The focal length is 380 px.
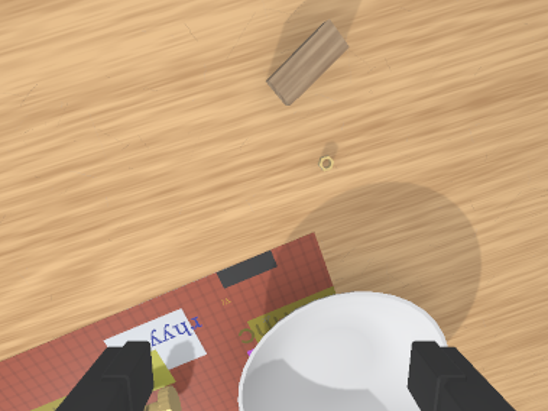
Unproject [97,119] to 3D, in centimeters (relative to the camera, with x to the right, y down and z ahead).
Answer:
(-11.3, -5.3, 25.2)

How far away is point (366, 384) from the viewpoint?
1.100 feet

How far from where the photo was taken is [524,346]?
35.8 cm

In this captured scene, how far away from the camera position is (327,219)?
0.294 meters

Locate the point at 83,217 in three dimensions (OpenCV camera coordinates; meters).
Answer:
(-0.133, 0.010, 0.265)

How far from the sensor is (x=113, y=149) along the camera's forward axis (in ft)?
0.846

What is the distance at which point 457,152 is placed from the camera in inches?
11.66

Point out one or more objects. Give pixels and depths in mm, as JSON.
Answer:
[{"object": "block", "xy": [308, 62], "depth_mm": 248}, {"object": "nut", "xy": [330, 164], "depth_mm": 280}, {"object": "bolt", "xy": [164, 407], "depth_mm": 285}, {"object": "bowl", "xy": [336, 379], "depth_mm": 329}]

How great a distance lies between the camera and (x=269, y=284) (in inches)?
11.79

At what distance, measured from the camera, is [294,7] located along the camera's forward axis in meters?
0.255

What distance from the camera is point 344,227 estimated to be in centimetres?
29.8
